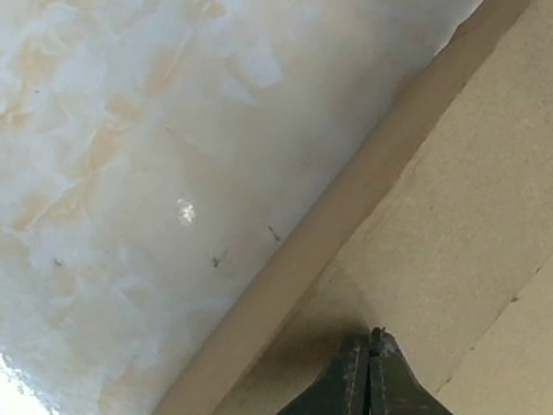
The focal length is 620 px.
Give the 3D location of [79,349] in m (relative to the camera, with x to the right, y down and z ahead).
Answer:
(-0.070, 0.052, 0.228)

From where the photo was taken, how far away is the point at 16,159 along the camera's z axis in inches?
8.82

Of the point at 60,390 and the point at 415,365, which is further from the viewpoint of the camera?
the point at 60,390

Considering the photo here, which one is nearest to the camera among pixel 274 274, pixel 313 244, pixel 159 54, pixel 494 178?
pixel 494 178

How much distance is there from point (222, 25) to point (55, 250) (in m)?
0.098

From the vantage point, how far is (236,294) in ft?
0.760

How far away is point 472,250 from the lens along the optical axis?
0.153 m

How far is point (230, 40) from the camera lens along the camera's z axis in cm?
22.8

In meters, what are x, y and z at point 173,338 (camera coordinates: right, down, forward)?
(-0.038, 0.049, 0.231)

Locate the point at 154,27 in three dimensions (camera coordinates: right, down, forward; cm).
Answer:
(-4.1, -6.1, 22.6)

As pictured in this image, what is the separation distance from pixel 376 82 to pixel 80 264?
126mm

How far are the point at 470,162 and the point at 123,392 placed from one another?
154 mm

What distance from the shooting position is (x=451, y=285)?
0.154m

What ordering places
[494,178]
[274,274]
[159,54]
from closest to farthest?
[494,178], [274,274], [159,54]

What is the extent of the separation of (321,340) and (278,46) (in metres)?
0.121

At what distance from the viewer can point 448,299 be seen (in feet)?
0.505

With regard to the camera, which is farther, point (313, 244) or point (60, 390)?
point (60, 390)

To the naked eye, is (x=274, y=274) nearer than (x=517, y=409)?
Yes

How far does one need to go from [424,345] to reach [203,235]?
102 mm

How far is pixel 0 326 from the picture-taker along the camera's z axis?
0.226m

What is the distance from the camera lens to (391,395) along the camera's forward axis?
0.321 ft

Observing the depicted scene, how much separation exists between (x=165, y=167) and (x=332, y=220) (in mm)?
77

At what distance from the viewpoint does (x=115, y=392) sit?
23.0 cm
